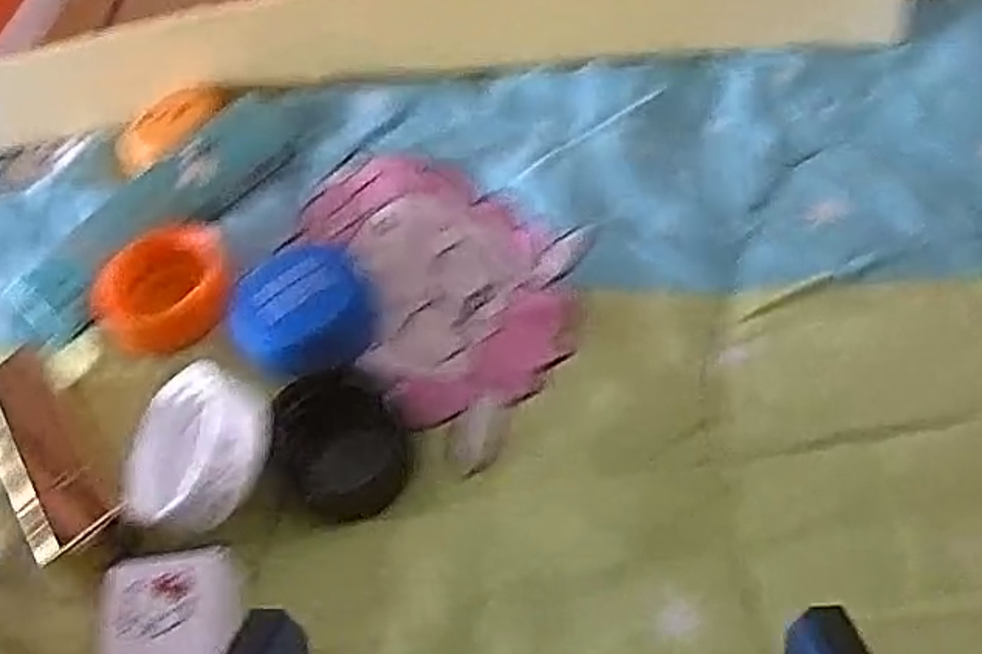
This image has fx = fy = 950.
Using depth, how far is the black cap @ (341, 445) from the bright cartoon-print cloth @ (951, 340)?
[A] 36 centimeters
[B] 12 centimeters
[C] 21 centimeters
B
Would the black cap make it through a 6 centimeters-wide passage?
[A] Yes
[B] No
A
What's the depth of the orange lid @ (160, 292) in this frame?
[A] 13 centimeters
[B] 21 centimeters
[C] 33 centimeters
B
